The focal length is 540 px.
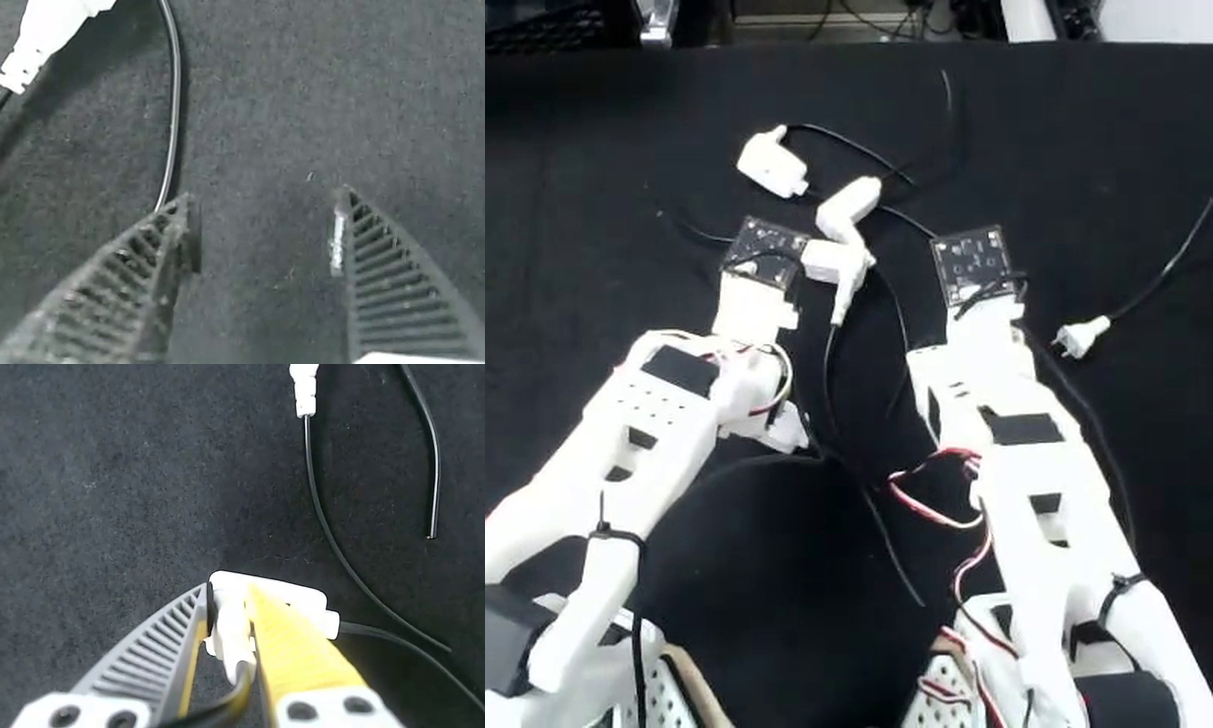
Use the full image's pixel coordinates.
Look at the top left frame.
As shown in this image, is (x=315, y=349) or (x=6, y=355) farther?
(x=315, y=349)

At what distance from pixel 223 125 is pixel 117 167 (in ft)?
0.116

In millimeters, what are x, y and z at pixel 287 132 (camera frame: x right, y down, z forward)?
(14, -16, 170)

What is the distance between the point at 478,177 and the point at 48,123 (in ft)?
0.445

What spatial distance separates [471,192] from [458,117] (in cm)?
2.5

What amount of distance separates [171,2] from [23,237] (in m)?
0.087

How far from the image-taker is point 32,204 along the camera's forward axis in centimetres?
16.1

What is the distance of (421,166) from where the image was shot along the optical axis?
0.561ft

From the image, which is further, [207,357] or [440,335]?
[207,357]

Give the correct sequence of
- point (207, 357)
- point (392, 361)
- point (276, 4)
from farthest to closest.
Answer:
1. point (276, 4)
2. point (207, 357)
3. point (392, 361)

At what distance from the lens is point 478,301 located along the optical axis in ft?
0.541

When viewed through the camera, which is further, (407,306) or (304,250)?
(304,250)

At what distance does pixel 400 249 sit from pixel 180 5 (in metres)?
0.111

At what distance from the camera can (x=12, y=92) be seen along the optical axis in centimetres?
16.5

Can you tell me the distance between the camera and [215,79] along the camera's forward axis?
6.75 inches

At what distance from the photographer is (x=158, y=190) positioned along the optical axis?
164 millimetres

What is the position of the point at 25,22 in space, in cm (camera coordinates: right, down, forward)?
(-6.3, -4.6, 15.3)

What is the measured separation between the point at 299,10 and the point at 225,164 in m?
0.059

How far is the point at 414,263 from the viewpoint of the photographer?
0.344 ft

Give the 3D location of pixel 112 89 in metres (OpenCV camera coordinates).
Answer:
(-0.041, -0.029, 0.168)

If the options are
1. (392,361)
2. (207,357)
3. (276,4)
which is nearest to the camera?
(392,361)

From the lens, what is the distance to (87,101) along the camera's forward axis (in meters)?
0.167

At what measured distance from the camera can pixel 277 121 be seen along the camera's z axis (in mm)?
171
